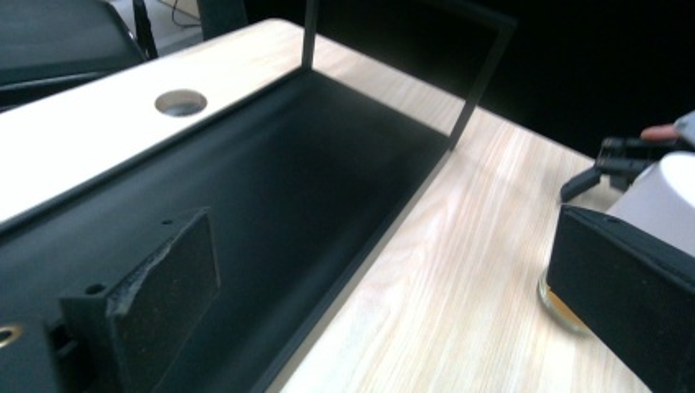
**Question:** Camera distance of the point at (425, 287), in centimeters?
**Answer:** 25.0

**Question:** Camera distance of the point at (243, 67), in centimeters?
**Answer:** 39.0

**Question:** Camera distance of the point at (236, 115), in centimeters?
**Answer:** 32.8

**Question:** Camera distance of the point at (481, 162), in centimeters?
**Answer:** 35.4

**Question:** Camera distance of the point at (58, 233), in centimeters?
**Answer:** 21.7

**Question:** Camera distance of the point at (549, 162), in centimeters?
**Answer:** 37.4

